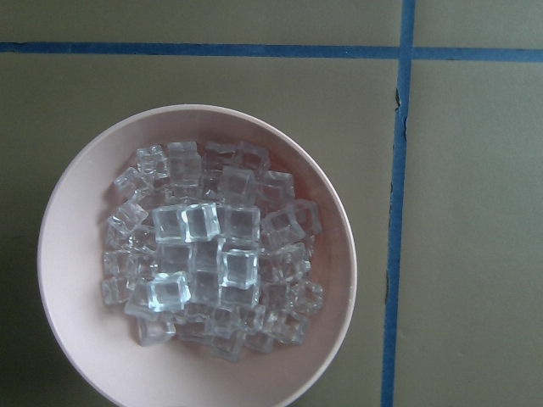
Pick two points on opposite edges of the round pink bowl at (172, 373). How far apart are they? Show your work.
Physical size ≈ 20.2 cm
Edges: (38, 255), (355, 255)
Size in pixels = 355 - 38 = 317 px
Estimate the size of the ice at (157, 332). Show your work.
Physical size ≈ 2.7 cm
Edges: (138, 332), (175, 332)
Size in pixels = 175 - 138 = 37 px
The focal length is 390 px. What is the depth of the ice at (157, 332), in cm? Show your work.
Depth = focal length · physical size / size in pixels = 390 · 2.7 / 37 = 28.5 cm
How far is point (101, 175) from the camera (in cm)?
27.7
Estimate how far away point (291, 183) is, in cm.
28.4
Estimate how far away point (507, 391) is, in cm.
32.0
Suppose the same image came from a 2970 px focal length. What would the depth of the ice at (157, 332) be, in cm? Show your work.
Depth = focal length · physical size / size in pixels = 2970 · 2.7 / 37 = 216.7 cm
